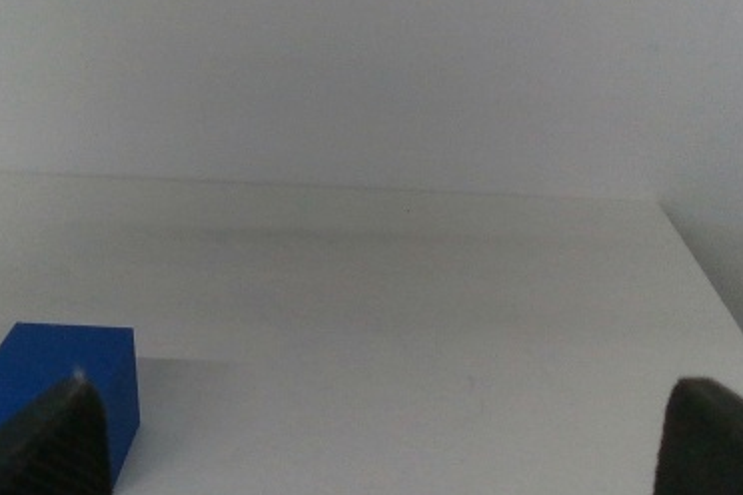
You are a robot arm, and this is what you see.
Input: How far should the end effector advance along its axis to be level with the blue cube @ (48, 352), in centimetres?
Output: 22.7 centimetres.
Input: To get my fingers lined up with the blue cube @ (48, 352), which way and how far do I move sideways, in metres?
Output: Left by 0.124 metres.
